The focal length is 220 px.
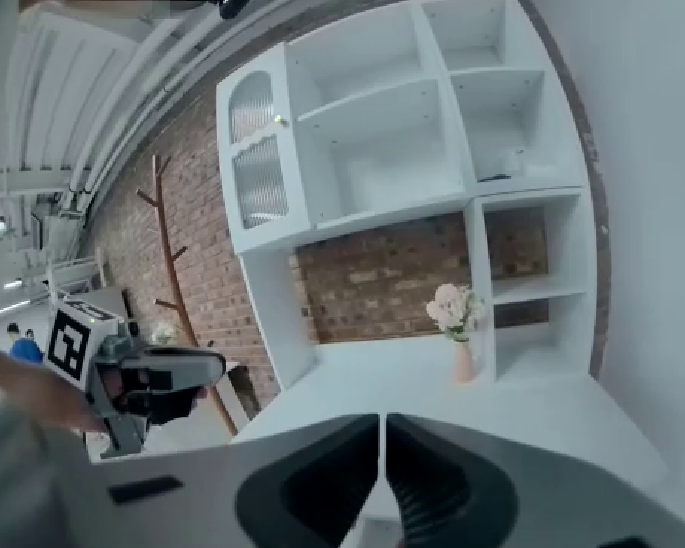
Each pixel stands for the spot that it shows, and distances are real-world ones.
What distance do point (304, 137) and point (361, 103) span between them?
0.182 m

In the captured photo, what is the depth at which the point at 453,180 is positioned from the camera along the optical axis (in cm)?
57.9

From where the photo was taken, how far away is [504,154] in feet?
1.870

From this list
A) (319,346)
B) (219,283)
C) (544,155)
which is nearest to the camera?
(544,155)

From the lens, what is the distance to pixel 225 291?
1.218 m

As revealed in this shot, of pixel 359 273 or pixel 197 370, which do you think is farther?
pixel 359 273

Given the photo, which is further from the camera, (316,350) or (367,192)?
(316,350)

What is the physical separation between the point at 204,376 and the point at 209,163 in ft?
4.342

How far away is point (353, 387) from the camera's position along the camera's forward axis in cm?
68.2

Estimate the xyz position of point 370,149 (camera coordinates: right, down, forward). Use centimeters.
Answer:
(8.4, -43.4, 74.1)

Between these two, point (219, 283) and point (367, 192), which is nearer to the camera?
point (367, 192)

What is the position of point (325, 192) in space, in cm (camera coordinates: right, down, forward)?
(-5.6, -25.0, 69.0)

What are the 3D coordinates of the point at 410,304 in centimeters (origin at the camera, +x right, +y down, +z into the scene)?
(26.4, 11.7, 84.2)

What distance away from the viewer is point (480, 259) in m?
0.475

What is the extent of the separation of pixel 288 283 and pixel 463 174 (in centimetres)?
71.3

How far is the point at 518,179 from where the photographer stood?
40.2 cm

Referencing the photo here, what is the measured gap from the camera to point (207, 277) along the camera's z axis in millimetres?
1265

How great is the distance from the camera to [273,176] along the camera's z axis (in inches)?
24.76

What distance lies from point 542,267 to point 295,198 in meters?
0.850

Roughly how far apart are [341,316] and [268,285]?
33.9 cm

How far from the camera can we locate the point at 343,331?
0.974m

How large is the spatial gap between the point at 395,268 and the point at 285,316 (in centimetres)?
46.1

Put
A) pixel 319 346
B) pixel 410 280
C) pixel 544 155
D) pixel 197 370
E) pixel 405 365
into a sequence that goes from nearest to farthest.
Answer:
pixel 197 370
pixel 544 155
pixel 405 365
pixel 410 280
pixel 319 346
